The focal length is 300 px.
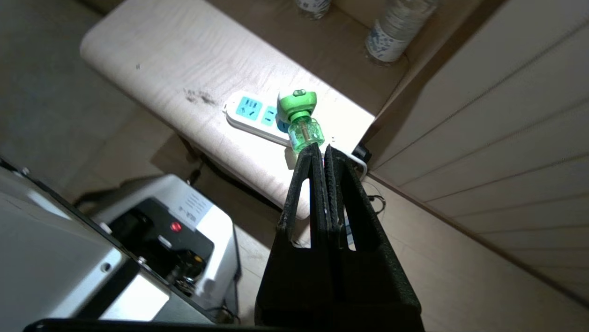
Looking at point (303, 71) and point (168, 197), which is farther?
point (168, 197)

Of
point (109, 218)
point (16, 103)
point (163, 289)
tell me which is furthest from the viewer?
point (16, 103)

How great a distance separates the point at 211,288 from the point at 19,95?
132.3 cm

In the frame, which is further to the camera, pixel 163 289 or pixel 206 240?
pixel 206 240

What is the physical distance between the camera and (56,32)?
1556 mm

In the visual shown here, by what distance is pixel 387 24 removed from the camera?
476 mm

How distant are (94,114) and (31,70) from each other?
1.381 ft

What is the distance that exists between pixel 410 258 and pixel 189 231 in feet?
2.96

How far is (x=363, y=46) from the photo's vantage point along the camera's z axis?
1.847ft

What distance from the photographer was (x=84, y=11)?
62.22 inches

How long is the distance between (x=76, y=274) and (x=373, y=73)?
1.812 feet

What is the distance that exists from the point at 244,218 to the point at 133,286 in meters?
0.88

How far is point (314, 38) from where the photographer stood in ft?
1.82

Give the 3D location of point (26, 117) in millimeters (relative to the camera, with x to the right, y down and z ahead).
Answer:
(-1191, -217, 1360)

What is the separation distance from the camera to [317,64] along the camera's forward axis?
54.3cm

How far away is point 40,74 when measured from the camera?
4.773 feet

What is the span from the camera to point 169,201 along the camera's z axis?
1019mm

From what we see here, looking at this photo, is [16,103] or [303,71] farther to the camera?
[16,103]

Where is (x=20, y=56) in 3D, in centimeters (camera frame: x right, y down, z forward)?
(-132.2, -52.8, 148.1)

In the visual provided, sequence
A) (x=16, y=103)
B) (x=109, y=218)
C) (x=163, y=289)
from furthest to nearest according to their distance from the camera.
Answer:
(x=16, y=103) → (x=109, y=218) → (x=163, y=289)

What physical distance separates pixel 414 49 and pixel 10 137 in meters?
1.63

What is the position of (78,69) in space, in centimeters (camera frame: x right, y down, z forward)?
(-104.2, -46.6, 147.5)

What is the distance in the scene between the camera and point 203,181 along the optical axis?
133.0cm
